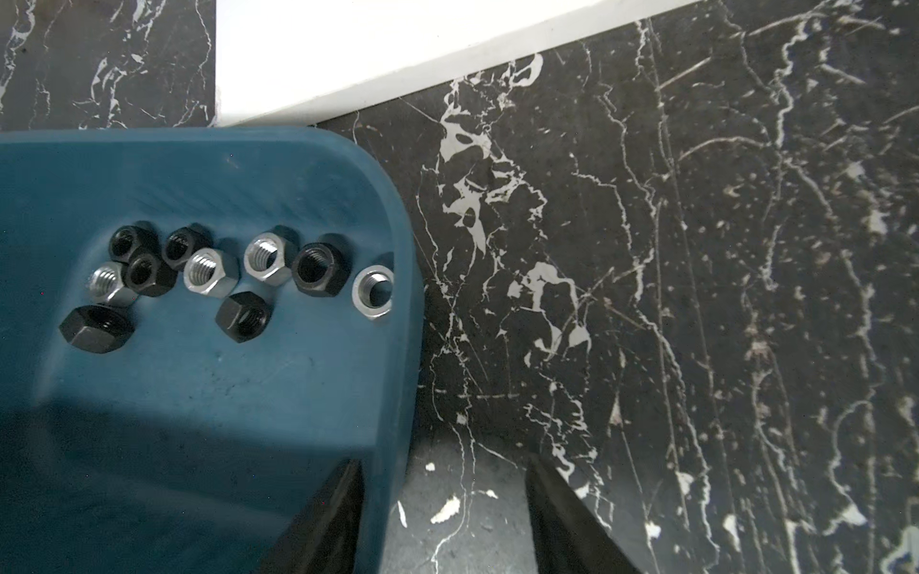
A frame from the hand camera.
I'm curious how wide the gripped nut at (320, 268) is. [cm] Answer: approximately 2.7cm
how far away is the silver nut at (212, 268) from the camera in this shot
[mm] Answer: approximately 178mm
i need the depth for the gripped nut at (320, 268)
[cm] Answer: approximately 16.7cm
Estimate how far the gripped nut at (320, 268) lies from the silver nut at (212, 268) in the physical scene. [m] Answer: approximately 0.065m
